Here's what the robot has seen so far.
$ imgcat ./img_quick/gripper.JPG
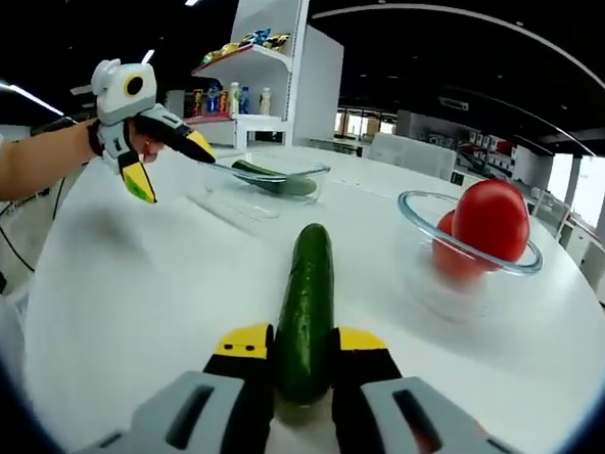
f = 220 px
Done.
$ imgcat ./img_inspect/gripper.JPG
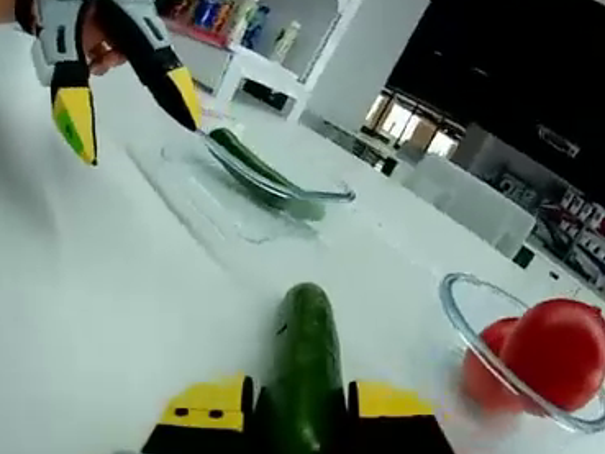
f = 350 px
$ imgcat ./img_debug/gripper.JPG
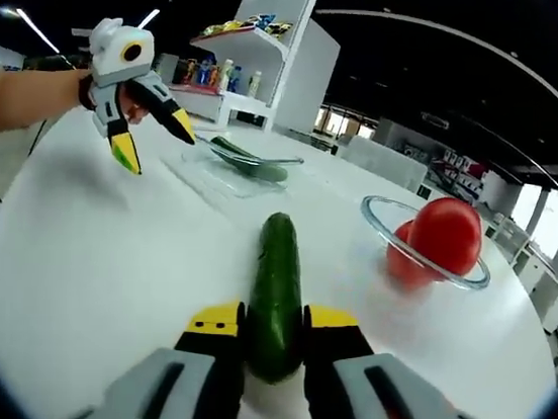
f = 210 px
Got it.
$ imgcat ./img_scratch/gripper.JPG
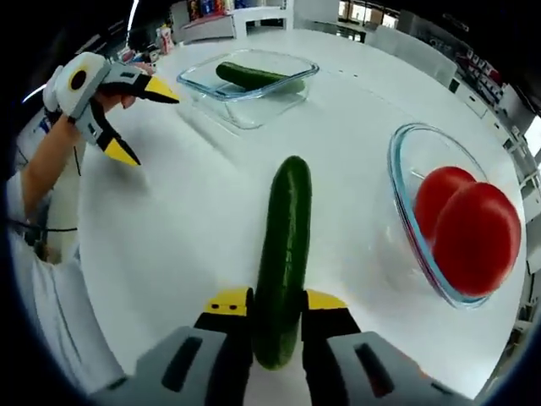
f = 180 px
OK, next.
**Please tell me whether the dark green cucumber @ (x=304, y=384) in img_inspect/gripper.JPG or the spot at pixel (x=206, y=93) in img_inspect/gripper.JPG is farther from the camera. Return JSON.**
{"value": "spot at pixel (x=206, y=93) in img_inspect/gripper.JPG"}

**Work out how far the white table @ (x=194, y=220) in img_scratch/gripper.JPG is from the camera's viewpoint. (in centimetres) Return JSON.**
{"value_cm": 15.0}

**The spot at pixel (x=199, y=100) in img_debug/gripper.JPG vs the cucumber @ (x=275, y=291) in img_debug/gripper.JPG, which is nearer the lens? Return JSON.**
{"value": "cucumber @ (x=275, y=291) in img_debug/gripper.JPG"}

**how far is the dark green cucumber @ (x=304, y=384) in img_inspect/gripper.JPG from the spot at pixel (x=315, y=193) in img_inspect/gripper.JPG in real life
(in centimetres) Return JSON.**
{"value_cm": 19.0}

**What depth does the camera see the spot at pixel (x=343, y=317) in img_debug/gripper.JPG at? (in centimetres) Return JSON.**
{"value_cm": 8.6}

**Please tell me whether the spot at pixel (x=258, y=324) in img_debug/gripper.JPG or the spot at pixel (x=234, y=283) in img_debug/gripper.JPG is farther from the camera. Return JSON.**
{"value": "spot at pixel (x=234, y=283) in img_debug/gripper.JPG"}

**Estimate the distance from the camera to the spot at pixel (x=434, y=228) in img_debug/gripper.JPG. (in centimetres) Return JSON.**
{"value_cm": 12.7}

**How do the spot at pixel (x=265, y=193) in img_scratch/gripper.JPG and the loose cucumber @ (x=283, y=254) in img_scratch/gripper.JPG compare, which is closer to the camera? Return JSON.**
{"value": "loose cucumber @ (x=283, y=254) in img_scratch/gripper.JPG"}

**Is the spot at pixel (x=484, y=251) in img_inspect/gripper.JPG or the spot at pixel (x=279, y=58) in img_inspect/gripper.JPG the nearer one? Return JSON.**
{"value": "spot at pixel (x=484, y=251) in img_inspect/gripper.JPG"}

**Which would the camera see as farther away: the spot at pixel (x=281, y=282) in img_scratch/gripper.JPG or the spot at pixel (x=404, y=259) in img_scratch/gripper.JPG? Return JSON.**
{"value": "spot at pixel (x=404, y=259) in img_scratch/gripper.JPG"}

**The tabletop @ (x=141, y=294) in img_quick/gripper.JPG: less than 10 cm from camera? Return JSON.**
{"value": false}

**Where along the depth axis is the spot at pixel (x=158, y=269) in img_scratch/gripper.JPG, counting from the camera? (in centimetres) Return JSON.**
{"value_cm": 12.8}

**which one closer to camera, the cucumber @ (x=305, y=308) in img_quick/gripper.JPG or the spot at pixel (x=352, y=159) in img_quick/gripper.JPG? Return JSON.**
{"value": "cucumber @ (x=305, y=308) in img_quick/gripper.JPG"}

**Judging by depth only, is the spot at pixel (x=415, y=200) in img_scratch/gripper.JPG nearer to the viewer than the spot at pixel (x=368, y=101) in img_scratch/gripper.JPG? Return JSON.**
{"value": true}

